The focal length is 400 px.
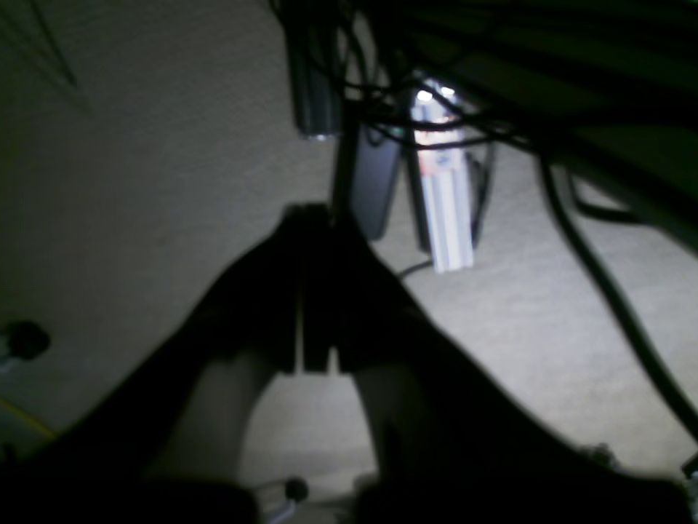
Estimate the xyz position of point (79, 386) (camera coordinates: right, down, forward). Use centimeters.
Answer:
(-68.8, 31.9, 94.9)

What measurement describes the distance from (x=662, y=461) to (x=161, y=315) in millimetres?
1488

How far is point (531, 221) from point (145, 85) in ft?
2.253

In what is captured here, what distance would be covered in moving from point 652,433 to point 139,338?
1.381 metres

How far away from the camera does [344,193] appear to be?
2.111ft

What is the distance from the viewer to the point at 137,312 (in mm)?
813

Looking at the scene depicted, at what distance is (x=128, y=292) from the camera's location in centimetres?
78.1

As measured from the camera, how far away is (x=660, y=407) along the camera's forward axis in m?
1.079

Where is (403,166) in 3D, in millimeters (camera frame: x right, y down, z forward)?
(84, -152, 641)

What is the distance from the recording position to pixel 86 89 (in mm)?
562

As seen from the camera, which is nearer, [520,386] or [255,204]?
[255,204]

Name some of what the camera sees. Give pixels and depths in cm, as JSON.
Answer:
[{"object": "aluminium profile", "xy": [444, 196], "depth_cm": 64.8}]

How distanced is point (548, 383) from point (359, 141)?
2.606 feet

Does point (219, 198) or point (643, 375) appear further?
point (643, 375)

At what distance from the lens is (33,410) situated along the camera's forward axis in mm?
1007

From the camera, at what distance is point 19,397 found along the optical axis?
972 millimetres

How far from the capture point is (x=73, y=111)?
1.900 ft
